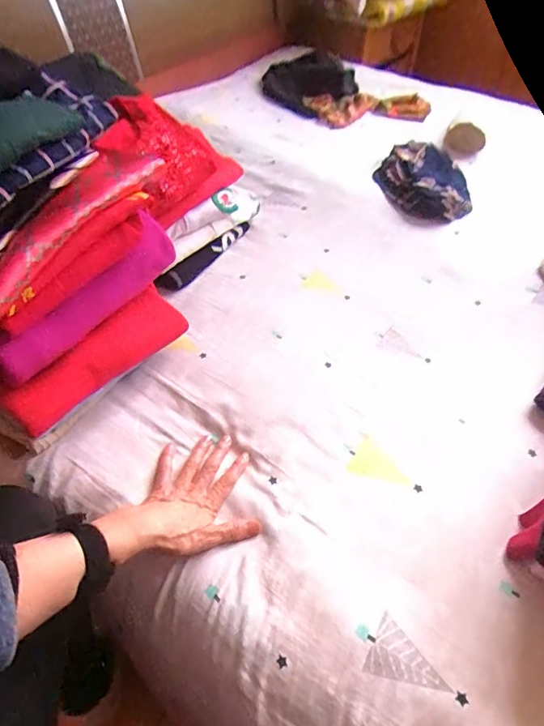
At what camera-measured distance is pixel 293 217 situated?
35.47 inches

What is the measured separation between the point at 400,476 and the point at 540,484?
16.5 centimetres

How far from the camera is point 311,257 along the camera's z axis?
0.836 m

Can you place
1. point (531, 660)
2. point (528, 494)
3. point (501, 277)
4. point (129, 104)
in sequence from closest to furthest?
point (531, 660) → point (528, 494) → point (129, 104) → point (501, 277)

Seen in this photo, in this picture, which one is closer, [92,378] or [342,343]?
[92,378]

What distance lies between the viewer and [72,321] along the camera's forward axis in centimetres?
57.4

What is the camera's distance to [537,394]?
0.652m

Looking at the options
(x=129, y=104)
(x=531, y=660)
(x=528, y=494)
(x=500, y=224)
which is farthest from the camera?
(x=500, y=224)

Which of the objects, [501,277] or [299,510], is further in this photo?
[501,277]

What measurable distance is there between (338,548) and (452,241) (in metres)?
0.596

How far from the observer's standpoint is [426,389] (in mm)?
661

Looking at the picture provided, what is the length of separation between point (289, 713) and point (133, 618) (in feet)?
0.632

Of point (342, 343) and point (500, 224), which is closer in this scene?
point (342, 343)

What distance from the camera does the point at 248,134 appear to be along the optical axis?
1124 millimetres

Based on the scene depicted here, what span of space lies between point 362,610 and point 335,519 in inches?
3.87

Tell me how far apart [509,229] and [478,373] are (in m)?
0.359

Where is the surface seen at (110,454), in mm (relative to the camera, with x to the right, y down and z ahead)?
(-201, 113, 578)

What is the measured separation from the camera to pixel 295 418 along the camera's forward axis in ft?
2.073

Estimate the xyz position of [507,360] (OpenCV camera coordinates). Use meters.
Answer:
(0.351, -0.003, 0.693)

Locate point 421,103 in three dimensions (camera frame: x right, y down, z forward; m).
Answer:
(0.402, -0.698, 1.249)

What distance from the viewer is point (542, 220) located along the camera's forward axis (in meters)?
0.916

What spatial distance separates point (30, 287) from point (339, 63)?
120.8 cm

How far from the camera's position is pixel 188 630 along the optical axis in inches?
18.47
